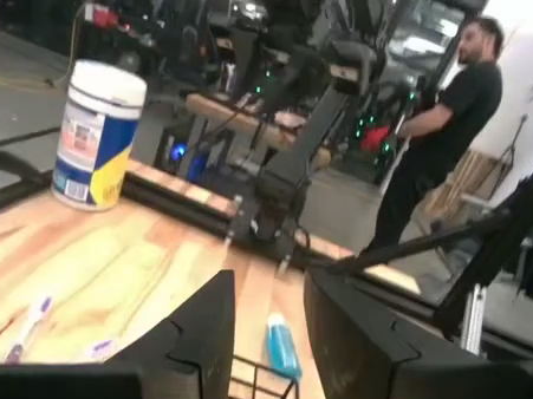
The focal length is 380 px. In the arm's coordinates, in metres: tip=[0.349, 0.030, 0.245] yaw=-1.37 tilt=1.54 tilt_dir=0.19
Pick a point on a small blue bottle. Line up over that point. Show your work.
Small blue bottle: pixel (281, 353)
Where the gripper would land: below the picture
Offset right in the picture ≈ 0.127 m
Offset up in the picture ≈ 0.265 m
Picture right, in the arm's axes = (cos(yaw), sin(yaw)) = (cos(-1.37), sin(-1.37)) = (0.199, -0.980)
Picture up, in the arm's axes = (-sin(yaw), cos(yaw)) = (0.980, 0.199)
Move = offset right × picture right + offset up × picture up = 0.127 × (0.199, -0.980) + 0.265 × (0.980, 0.199) = (0.285, -0.072) m
Goal = tip + move = (0.349, 0.030) + (0.285, -0.072) = (0.634, -0.042) m
Length of the move = √(0.285² + (-0.072)²) = 0.294 m
Already lined up (within 0.02 m)? 0.294 ≥ 0.02, so no
